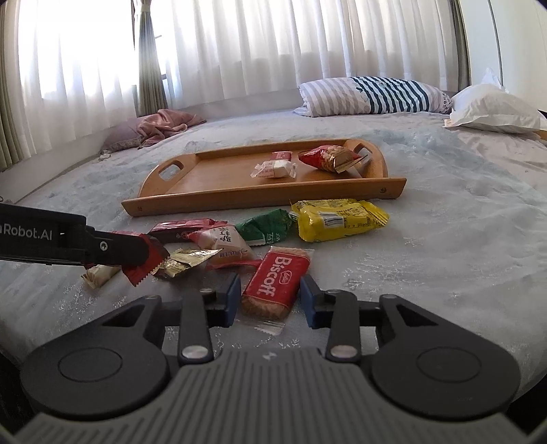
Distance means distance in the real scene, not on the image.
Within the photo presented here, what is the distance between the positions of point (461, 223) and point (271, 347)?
0.209 meters

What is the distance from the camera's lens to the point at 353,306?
3.24 inches

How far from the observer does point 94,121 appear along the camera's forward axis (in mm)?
1063

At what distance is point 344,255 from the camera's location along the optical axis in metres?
0.191

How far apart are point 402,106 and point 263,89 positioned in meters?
0.907

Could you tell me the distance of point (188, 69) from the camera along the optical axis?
1522mm

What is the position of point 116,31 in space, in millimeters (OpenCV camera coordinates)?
(-999, -1205, 1080)

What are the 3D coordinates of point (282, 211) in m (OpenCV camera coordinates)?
(0.009, -0.006, 0.222)

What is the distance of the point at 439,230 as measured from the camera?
7.83 inches

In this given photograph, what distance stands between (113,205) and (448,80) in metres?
2.015

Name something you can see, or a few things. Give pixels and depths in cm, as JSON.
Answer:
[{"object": "yellow pack", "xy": [338, 221], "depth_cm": 20.9}, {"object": "green pack", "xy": [266, 225], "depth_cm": 21.6}, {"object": "bed cover", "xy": [444, 255], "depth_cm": 16.7}, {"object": "red Biscoff pack", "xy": [275, 283], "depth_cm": 14.9}]

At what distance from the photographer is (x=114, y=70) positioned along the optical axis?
1.144 meters

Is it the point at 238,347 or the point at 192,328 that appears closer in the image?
the point at 192,328

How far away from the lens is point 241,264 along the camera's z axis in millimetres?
190

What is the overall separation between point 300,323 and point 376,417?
4.32 inches

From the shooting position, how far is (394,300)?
0.274 feet

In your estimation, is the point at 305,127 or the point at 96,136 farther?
the point at 96,136

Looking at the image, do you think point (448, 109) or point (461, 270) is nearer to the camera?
point (461, 270)
